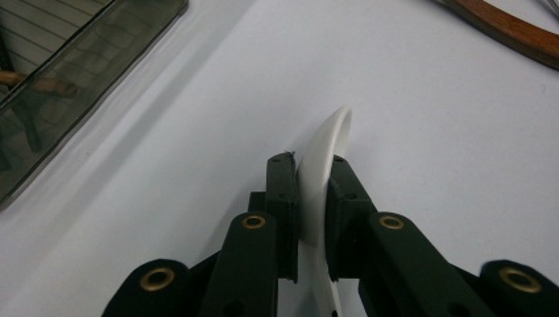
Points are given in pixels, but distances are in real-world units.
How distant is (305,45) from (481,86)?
0.089m

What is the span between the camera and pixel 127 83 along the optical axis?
0.490 feet

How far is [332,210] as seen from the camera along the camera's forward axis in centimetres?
8.0

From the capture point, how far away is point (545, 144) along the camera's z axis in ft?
0.406

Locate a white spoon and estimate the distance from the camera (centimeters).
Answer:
[332,140], 9.6 centimeters

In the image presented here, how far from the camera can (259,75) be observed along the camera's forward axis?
5.76 inches

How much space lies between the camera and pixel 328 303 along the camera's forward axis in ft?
0.271

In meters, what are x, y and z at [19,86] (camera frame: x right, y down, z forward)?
(-0.102, -0.028, 0.111)

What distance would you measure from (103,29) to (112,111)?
1.50 inches

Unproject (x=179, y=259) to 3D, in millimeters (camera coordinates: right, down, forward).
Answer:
(-40, 41, 115)

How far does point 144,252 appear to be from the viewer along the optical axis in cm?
11.7

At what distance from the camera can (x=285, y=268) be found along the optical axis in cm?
7.9

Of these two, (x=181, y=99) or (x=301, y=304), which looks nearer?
(x=301, y=304)

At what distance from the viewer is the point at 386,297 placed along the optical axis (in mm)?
61

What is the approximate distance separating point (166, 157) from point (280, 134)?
0.176ft

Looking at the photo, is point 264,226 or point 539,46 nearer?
point 264,226

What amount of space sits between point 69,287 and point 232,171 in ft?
0.261

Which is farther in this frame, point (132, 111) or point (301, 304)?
point (132, 111)
